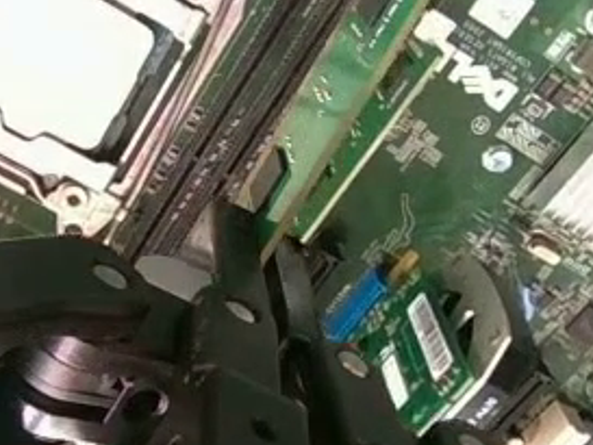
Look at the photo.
The estimated depth of point (24,248) from the camera is 112 mm.
The estimated depth of point (218,170) from the camera is 245 mm.
The estimated depth of point (396,272) from the camera is 259 mm.
The estimated depth of point (61,372) from the camera is 109 mm.
The estimated depth of point (57,187) from the camera is 243 mm.
The estimated depth of point (472,428) from the camera is 132 mm.
The picture puts point (200,298) at a depth of 129 mm.
